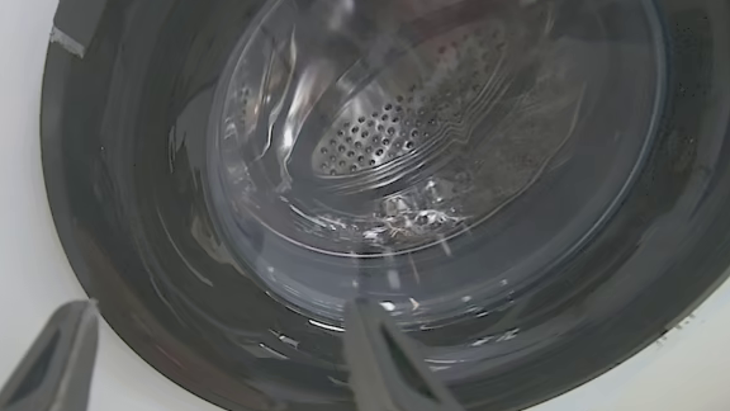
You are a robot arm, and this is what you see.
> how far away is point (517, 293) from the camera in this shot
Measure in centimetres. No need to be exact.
55 cm
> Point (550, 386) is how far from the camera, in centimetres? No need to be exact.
57 cm
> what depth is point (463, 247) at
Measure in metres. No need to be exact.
0.54 m
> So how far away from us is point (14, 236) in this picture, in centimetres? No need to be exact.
39 cm
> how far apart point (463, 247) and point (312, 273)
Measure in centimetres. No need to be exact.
13 cm
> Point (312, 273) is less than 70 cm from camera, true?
Yes
